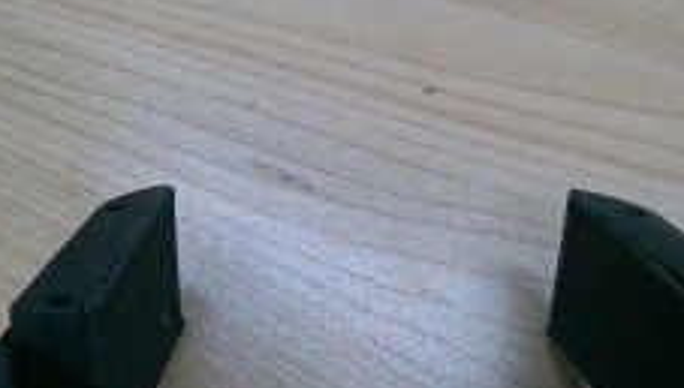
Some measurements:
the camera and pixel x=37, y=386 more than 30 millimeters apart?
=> yes
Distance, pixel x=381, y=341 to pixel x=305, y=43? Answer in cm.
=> roughly 6.6 centimeters
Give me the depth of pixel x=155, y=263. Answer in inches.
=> roughly 3.3 inches
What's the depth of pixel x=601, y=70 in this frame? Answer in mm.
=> roughly 139 millimeters
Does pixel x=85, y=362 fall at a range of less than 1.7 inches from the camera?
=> no
